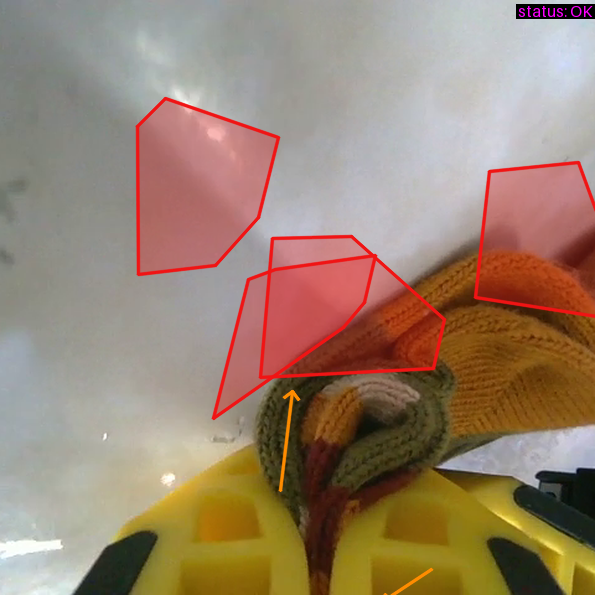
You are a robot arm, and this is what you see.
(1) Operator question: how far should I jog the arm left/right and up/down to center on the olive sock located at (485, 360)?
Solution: 31 mm to the right / 22 mm up.
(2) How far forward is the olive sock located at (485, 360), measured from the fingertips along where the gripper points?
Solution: 8 mm.
